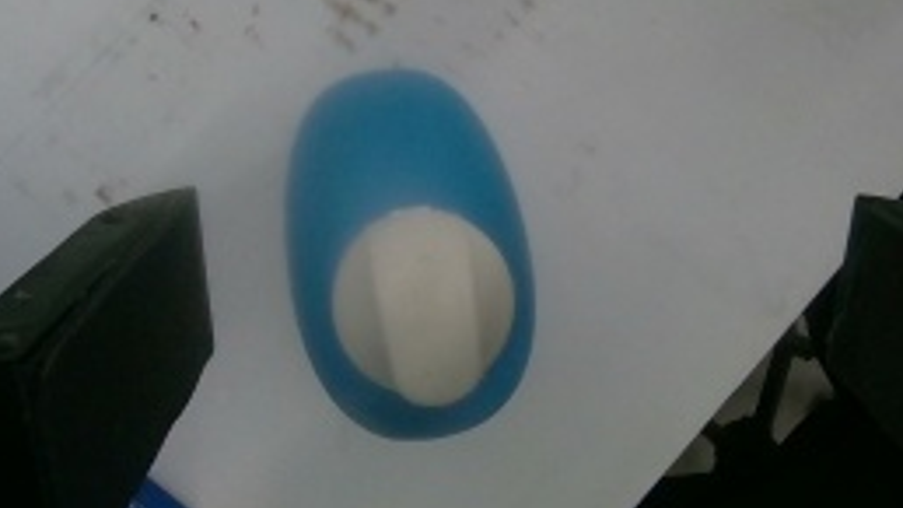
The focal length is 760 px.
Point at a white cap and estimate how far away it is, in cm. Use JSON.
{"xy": [421, 289], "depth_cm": 12.8}
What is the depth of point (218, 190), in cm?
31.6
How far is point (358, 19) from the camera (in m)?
0.32
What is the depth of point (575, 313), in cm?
33.2
